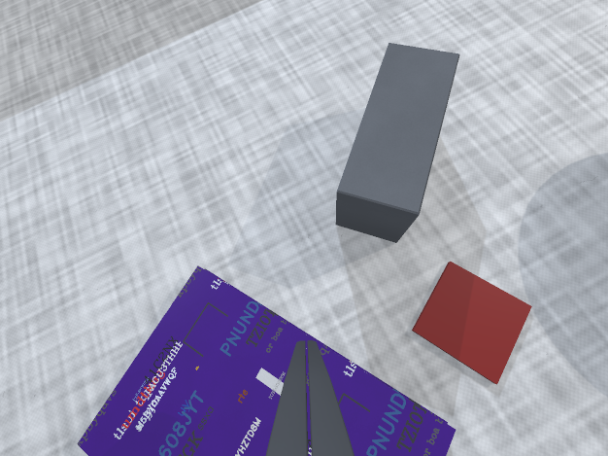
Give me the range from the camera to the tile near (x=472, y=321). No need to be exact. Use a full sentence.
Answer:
Relative to the camera, the tile near (x=472, y=321) sits at a depth of 168 millimetres.
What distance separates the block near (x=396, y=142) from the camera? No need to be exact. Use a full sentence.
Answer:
The distance from the camera to the block near (x=396, y=142) comes out to 153 millimetres.
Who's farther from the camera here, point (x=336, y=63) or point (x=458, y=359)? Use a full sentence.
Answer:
Between point (x=336, y=63) and point (x=458, y=359), the one lying at greater depth is point (x=336, y=63).
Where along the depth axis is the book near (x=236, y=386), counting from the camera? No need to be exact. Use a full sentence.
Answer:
Relative to the camera, the book near (x=236, y=386) sits at a depth of 162 millimetres.
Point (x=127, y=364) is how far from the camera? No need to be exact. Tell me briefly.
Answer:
From the lens, point (x=127, y=364) is about 184 millimetres away.
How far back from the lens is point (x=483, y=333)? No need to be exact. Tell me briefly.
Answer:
Judging by eye, point (x=483, y=333) is 165 millimetres from the camera.
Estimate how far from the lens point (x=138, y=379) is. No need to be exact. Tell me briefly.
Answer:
The camera is separated from point (x=138, y=379) by 169 millimetres.
